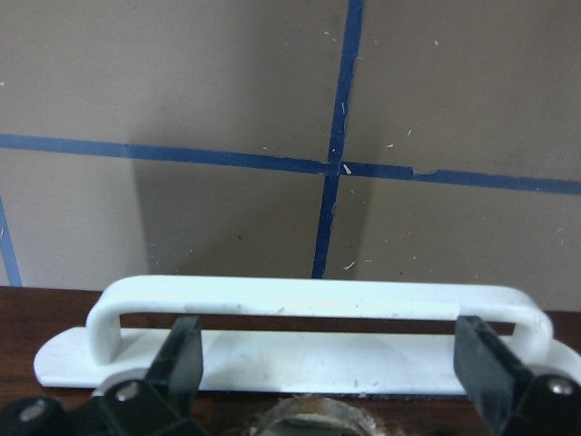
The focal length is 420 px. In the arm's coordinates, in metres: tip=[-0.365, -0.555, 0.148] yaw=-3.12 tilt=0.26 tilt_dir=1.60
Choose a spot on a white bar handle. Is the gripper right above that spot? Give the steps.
White bar handle: pixel (318, 294)
Spot straight below the gripper: (317, 176)
Offset right in the image ≈ -0.004 m
Offset up in the image ≈ 0.019 m (measured in the arm's xy plane; from this camera angle, the point appears below the landing spot)
Image right, in the arm's axes = (cos(yaw), sin(yaw)) = (cos(-3.12), sin(-3.12)) = (-1.000, -0.022)
Image up, in the arm's axes = (-sin(yaw), cos(yaw)) = (0.022, -1.000)
Move = offset right × image right + offset up × image up = -0.004 × (-1.000, -0.022) + 0.019 × (0.022, -1.000) = (0.004, -0.019) m
New position = tip + move = (-0.365, -0.555) + (0.004, -0.019) = (-0.361, -0.574) m
Distance to move = √(0.004² + (-0.019)²) = 0.019 m
Lined up (within 0.02 m)? 0.019 < 0.02, so yes
